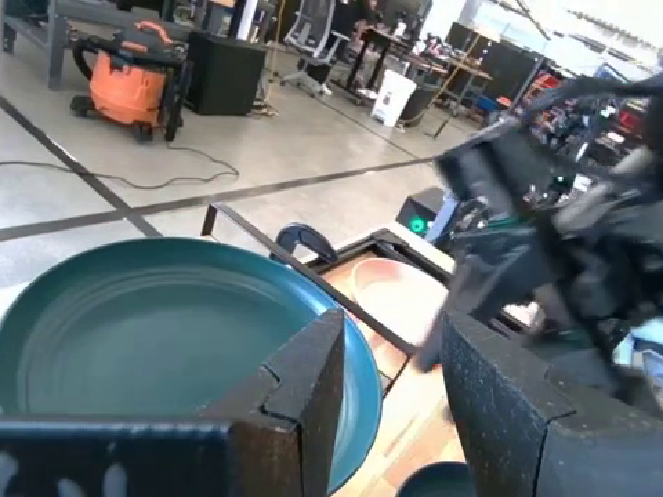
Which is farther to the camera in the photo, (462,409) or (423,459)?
(423,459)

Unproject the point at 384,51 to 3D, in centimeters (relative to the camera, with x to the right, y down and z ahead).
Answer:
(64.0, -234.7, 530.8)

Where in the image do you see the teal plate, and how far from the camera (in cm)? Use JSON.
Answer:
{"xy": [162, 332], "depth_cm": 27.5}

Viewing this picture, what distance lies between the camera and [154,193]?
245.9 centimetres

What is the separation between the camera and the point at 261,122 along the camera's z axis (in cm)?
411.3

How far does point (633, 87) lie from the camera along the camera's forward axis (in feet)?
0.674

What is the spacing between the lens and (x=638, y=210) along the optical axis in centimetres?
20.8

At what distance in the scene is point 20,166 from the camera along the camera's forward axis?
2229 millimetres

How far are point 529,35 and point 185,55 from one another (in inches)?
131.69

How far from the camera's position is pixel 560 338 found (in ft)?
0.733

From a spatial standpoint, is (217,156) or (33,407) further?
(217,156)

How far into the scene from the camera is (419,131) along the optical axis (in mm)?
5587

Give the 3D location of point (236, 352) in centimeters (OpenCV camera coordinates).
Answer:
(-5.9, 6.6, 28.5)

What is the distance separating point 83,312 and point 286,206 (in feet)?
8.689

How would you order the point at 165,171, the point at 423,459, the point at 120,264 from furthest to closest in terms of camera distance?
the point at 165,171, the point at 423,459, the point at 120,264

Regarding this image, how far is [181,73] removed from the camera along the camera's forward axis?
3054 mm

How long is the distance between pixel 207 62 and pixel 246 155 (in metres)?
0.827

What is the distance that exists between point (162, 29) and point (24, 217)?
1.849 metres
